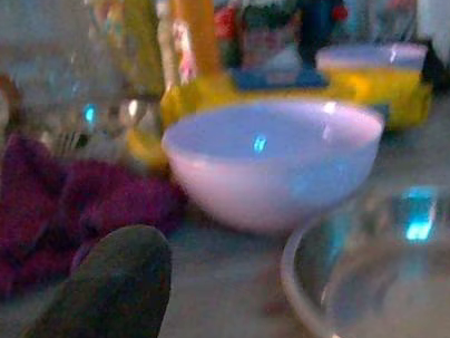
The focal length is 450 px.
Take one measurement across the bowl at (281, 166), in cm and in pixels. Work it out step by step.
Real span ~ 12.0 cm
Edges: (170, 166), (371, 166)
Span in pixels = 371 - 170 = 201 px
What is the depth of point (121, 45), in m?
0.634
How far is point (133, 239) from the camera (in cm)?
8.9
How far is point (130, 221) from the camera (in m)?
0.270
